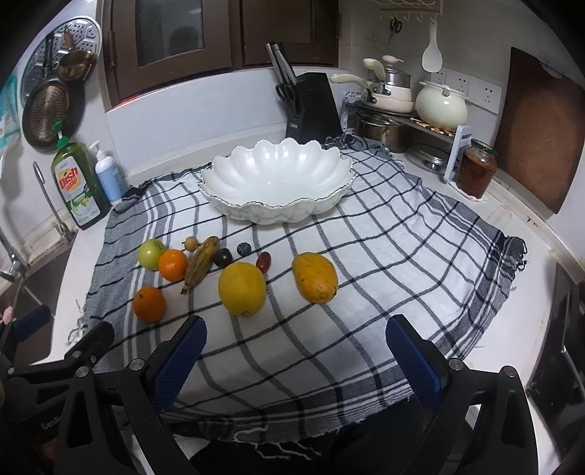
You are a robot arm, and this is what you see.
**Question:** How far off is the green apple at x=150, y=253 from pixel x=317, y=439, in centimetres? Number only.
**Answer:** 35.2

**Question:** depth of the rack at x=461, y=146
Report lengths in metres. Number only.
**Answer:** 0.405

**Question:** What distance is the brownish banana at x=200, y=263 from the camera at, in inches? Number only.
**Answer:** 11.0

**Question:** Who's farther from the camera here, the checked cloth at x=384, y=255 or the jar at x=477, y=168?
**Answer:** jar

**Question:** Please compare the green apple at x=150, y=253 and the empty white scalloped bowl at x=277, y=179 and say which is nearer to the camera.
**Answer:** green apple

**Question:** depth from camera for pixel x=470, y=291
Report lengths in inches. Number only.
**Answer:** 10.2

